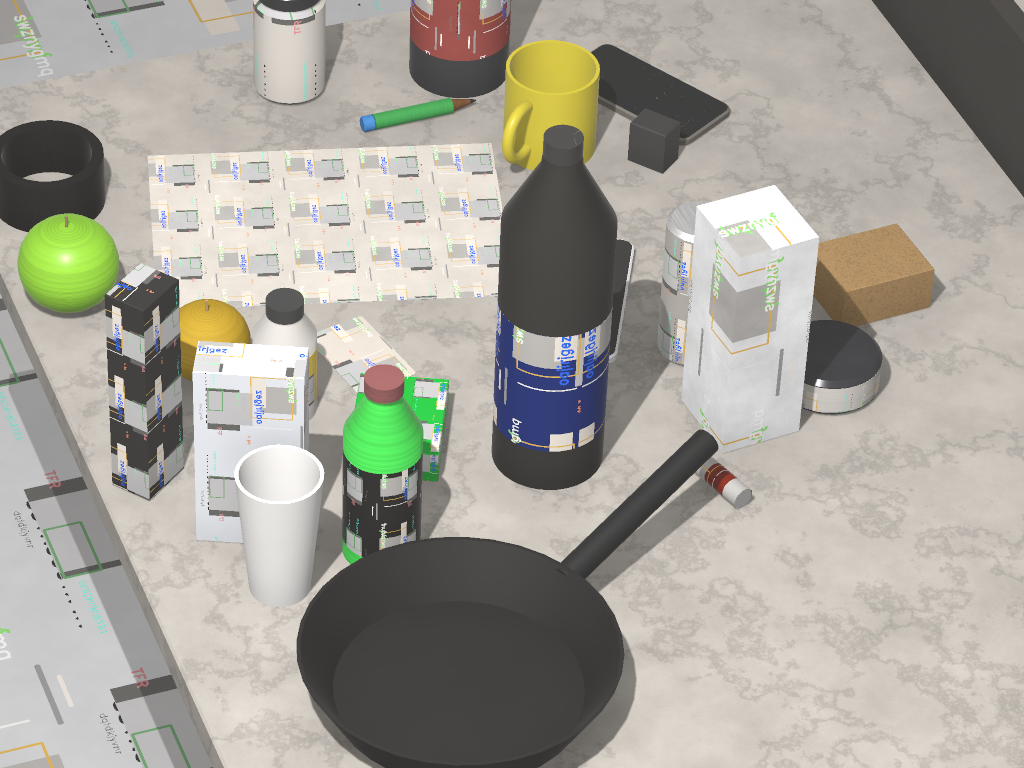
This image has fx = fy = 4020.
<question>What's the distance from my viewpoint to the box at [144, 381]? (Unit: metres) Round it.</question>
<answer>3.0 m</answer>
<question>Depth-wise, the cup at [279, 520] or the marker at [412, 113]: which comes first?</question>
<answer>the cup</answer>
<question>How far are the cup at [279, 520] and the marker at [412, 113] from each other? (Unit: metres) Round it.</question>
<answer>0.6 m</answer>
<question>How far off is the spot at [794, 314] from whoever took this picture? (Unit: metres) Round it.</question>
<answer>3.1 m</answer>
<question>Give me the range from the camera to the spot at [607, 726]. (Unit: metres) Round it.</question>
<answer>2.9 m</answer>
<question>What distance is the spot at [776, 158] from the camera at? (Unit: metres) Round it.</question>
<answer>3.5 m</answer>
<question>At what distance from the camera does the spot at [738, 725] appear? (Unit: metres) Round it.</question>
<answer>3.0 m</answer>
<question>What's the z-distance of the spot at [934, 714] from the camera? (Unit: metres) Round it.</question>
<answer>3.0 m</answer>
